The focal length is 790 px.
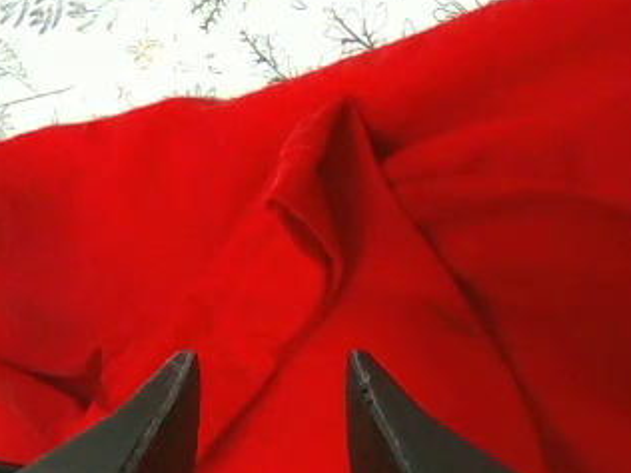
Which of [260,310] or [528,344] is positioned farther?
[260,310]

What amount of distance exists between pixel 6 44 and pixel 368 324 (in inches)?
7.86

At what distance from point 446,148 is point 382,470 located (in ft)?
0.30

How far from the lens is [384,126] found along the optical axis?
0.598ft

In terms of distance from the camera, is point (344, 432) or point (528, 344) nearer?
point (528, 344)

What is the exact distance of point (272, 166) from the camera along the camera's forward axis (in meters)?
0.21

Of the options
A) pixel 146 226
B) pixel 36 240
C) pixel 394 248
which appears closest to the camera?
pixel 394 248

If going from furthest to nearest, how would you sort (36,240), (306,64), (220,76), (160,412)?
(36,240) > (220,76) > (306,64) > (160,412)

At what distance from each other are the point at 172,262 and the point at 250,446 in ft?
0.21

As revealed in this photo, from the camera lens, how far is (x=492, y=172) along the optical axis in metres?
0.16

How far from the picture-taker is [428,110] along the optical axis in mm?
175

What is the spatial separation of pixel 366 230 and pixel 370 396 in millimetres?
77

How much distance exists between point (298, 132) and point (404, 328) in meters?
0.06

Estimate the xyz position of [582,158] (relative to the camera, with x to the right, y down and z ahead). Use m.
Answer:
(0.049, -0.014, 0.148)

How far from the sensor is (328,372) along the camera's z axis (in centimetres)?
21.4

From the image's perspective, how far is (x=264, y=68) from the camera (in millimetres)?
221

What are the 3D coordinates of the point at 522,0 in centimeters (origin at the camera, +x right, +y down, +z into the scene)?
(4.1, -4.7, 16.0)

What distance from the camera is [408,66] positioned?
17.7 centimetres

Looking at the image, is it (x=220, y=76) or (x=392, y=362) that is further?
(x=220, y=76)

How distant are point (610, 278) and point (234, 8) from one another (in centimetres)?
12.8

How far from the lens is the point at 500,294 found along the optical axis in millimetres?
176

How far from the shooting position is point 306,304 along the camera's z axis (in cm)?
20.2

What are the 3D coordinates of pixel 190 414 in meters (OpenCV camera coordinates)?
(-0.020, 0.029, 0.127)
